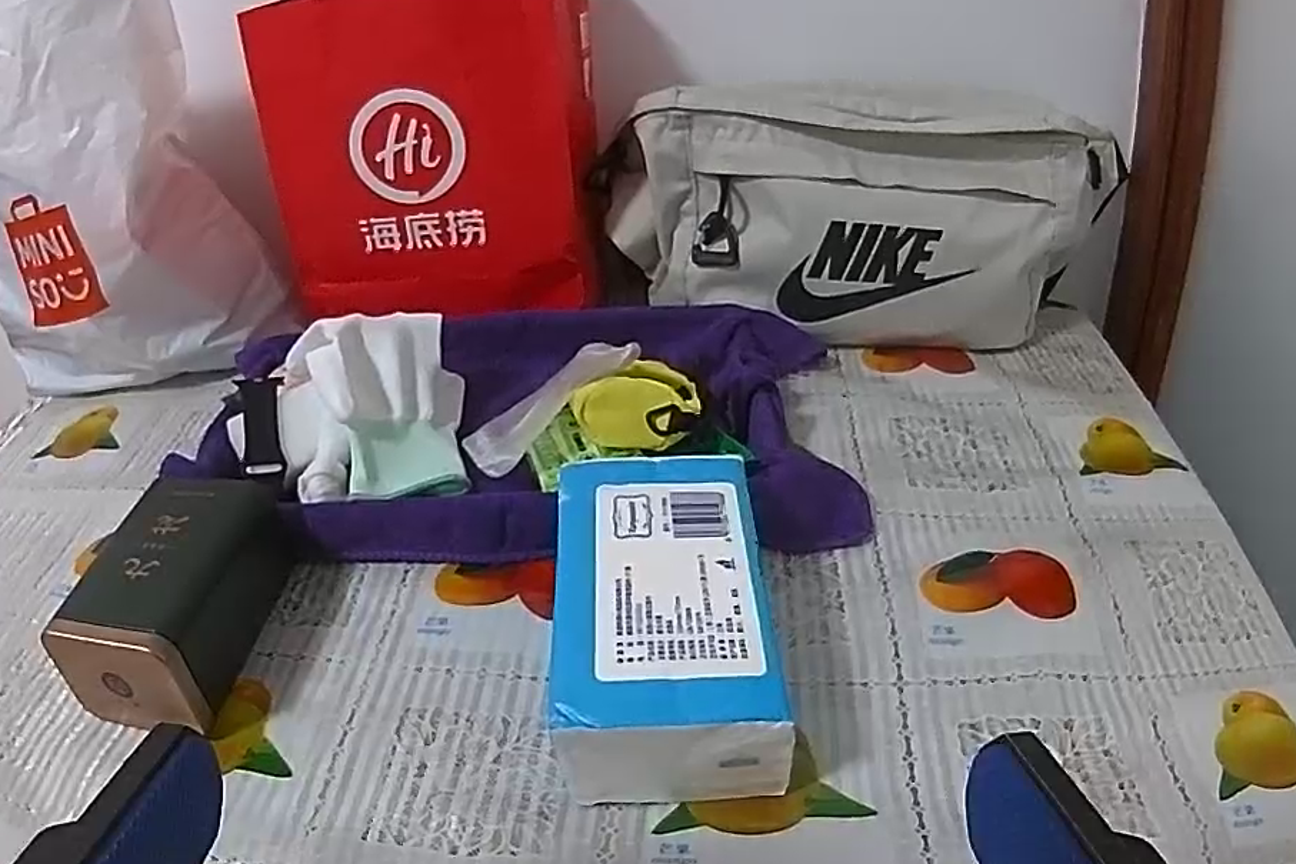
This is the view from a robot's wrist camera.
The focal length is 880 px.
(1) Panning which way, left or right, would be sensible if you want the grey Nike bag at (866,216) centred in the shot?
Solution: Right
(2) With a close-up lens at one fixed working distance, which of the blue tissue pack at (668,699) or the grey Nike bag at (866,216) would take less scanning to image completely?
Solution: The blue tissue pack
